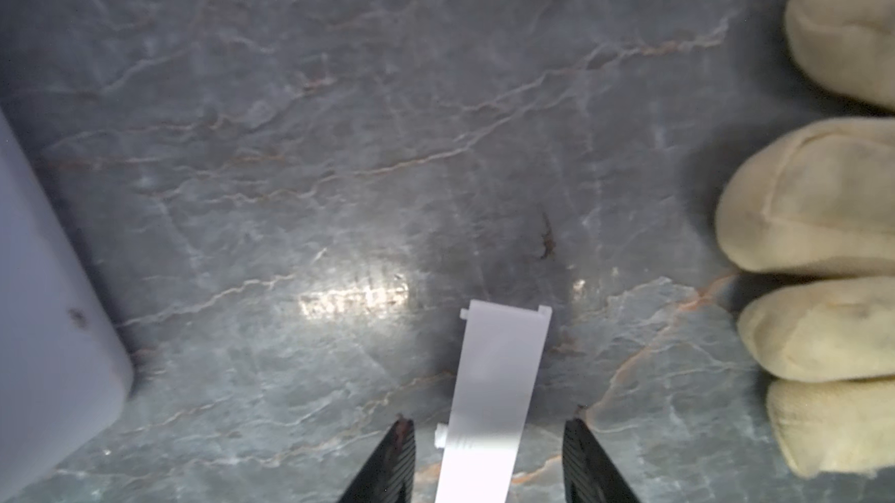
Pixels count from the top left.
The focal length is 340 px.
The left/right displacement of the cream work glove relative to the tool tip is 0.08 metres right.
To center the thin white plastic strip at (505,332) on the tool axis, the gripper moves 0.01 metres right and 0.02 metres up.
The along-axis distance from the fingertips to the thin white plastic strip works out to 0.02 metres.
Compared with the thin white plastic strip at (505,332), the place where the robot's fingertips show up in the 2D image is lower.
